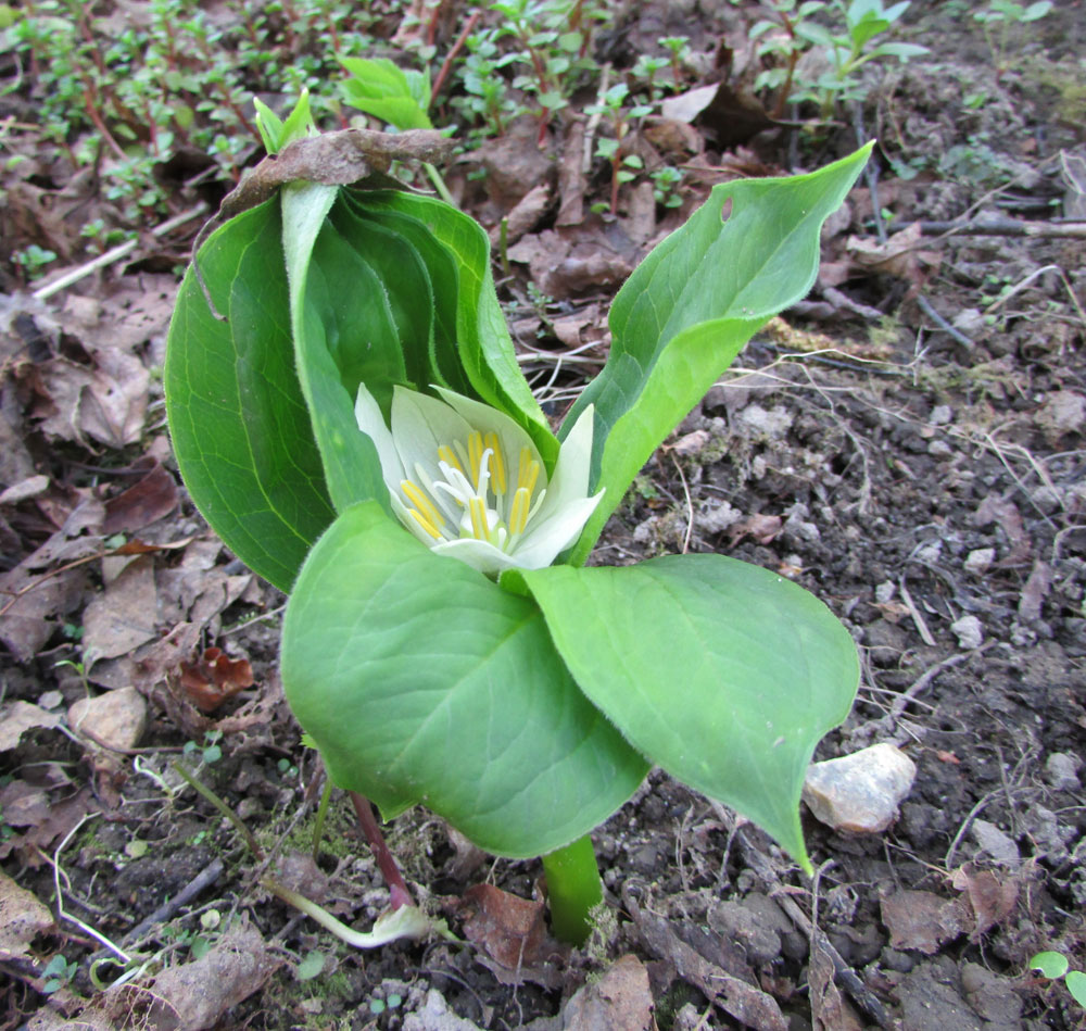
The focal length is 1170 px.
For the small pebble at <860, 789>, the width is 0.03 meters.
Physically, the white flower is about 0.07 meters in length.
